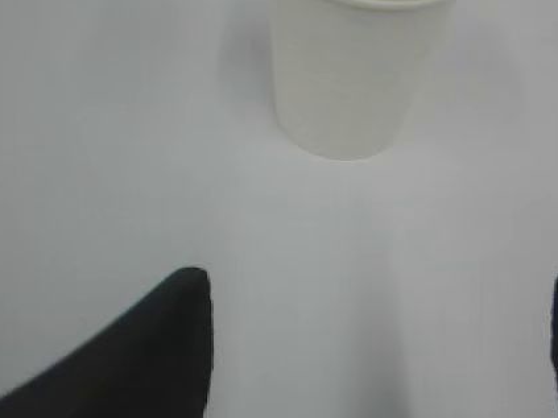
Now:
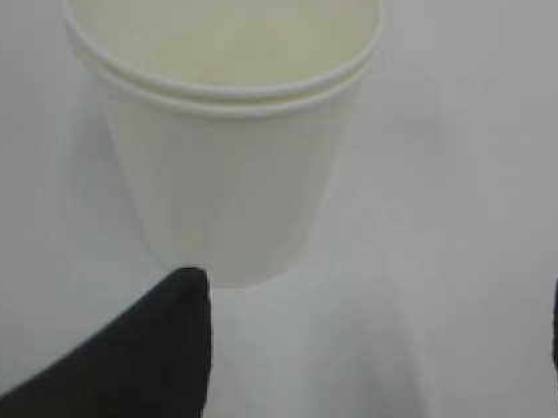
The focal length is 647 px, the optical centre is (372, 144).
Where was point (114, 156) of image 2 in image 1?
[247, 57]
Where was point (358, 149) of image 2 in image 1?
[435, 75]
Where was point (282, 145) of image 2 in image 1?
[392, 37]
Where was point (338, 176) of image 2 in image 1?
[418, 93]
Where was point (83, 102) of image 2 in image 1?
[224, 16]
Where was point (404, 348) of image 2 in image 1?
[459, 217]
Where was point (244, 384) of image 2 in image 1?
[339, 222]
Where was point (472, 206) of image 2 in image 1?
[525, 128]
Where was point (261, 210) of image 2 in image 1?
[367, 90]
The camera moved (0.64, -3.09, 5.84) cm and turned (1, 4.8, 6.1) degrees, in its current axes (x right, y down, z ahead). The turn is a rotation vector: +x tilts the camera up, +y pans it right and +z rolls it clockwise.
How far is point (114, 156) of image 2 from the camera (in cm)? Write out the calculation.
Same point in image 1: (247, 57)
Lens distortion: small
Corrected for the turn = (247, 57) rotated by (-1, -4.8, -6.1) degrees = (182, 84)
Parallax in y = 84 - 156 = -72 px
Pixels from centre = 84 - 144 = -60 px
Depth = (focal length · move down - pixels from centre · move ahead) / parallax = (647 · (-3.09) - (-60) · 5.84) / (-72) = (-1999.23 - (-350.4)) / (-72) = -1648.83 / (-72) = 22.9 cm
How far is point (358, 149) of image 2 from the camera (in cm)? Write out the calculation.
Same point in image 1: (435, 75)
Lens distortion: small
Corrected for the turn = (435, 75) rotated by (-1, -4.8, -6.1) degrees = (374, 83)
Parallax in y = 83 - 149 = -66 px
Pixels from centre = 83 - 144 = -61 px
Depth = (focal length · move down - pixels from centre · move ahead) / parallax = (647 · (-3.09) - (-61) · 5.84) / (-66) = (-1999.23 - (-356.24)) / (-66) = -1642.99 / (-66) = 24.9 cm
